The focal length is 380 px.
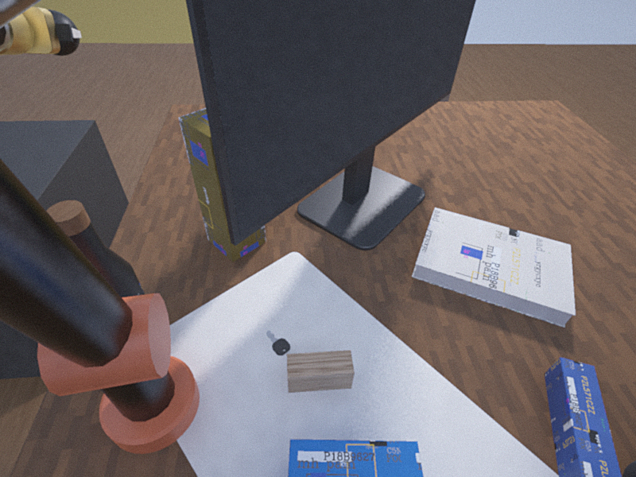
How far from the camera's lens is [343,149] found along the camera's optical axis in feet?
1.838

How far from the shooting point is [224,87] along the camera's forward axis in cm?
34.1

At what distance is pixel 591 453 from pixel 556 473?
0.048m

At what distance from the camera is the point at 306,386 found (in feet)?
1.462

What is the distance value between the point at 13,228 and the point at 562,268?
65.2 cm

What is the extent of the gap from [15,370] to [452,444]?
1.594 metres

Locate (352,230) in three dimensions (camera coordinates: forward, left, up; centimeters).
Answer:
(65.3, -6.0, 1.4)

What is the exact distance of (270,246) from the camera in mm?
633

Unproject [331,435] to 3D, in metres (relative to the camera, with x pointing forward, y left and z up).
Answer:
(0.421, -0.015, -0.220)

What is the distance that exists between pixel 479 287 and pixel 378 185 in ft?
0.951

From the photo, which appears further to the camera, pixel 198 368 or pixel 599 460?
pixel 198 368

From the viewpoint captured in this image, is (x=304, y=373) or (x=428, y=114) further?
(x=428, y=114)

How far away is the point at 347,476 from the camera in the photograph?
331 mm

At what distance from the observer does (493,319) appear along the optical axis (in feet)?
1.770

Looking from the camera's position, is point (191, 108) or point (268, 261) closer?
point (268, 261)

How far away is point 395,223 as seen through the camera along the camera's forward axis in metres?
0.668

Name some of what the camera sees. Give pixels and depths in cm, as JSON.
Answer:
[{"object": "key", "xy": [278, 344], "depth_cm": 49.6}, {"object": "block", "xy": [319, 371], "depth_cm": 43.1}, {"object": "book", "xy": [498, 266], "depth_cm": 57.2}, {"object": "monitor", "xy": [320, 104], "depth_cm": 46.6}]

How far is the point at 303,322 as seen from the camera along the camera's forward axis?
0.526 m
